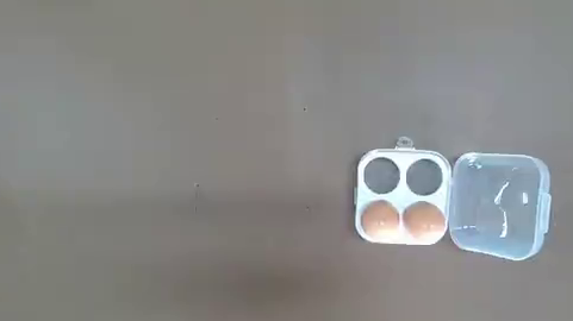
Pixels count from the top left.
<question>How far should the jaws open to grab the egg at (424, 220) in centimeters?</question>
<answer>4.3 cm</answer>
